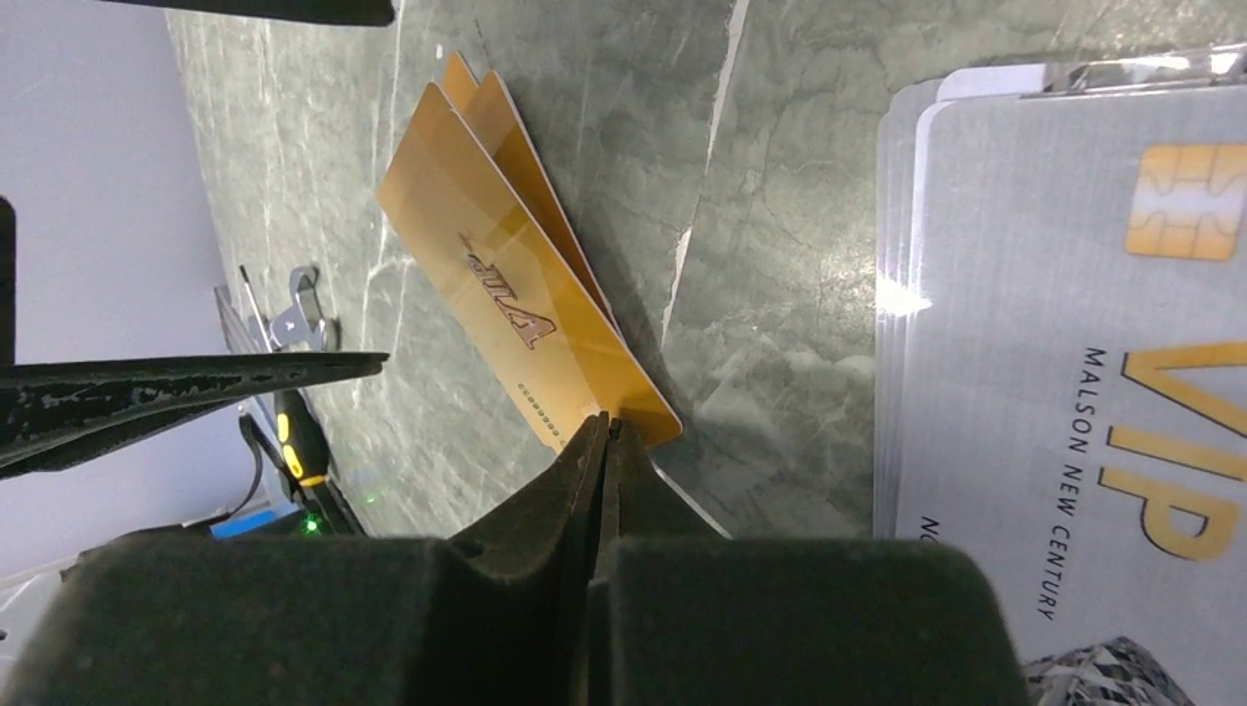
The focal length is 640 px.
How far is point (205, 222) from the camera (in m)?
0.56
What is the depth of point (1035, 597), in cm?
8.6
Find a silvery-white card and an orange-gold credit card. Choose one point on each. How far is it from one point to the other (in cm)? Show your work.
Silvery-white card: pixel (1075, 400), depth ≈ 7.5 cm
Orange-gold credit card: pixel (552, 346), depth ≈ 16.0 cm
Difference in the image plane ≈ 7.4 cm
Depth difference = 16.0 - 7.5 = 8.5 cm
Straight-line distance = sqrt(difference in the image plane^2 + depth difference^2) = sqrt(7.4^2 + 8.5^2) = 11.3 cm
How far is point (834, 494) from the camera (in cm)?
11.3
